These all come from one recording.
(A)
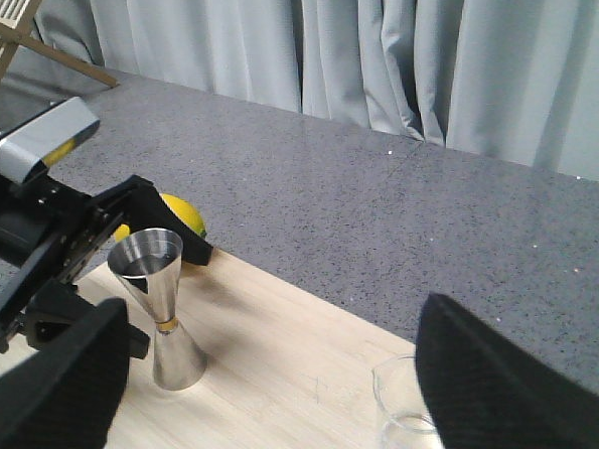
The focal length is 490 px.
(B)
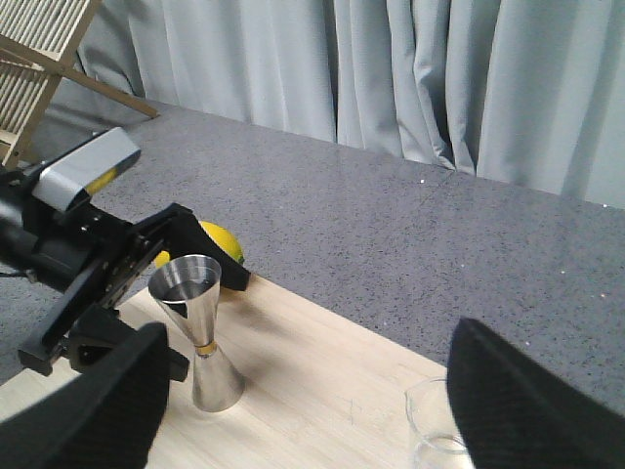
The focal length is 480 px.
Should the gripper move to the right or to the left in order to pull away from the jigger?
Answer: Right
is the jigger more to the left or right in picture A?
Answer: Left
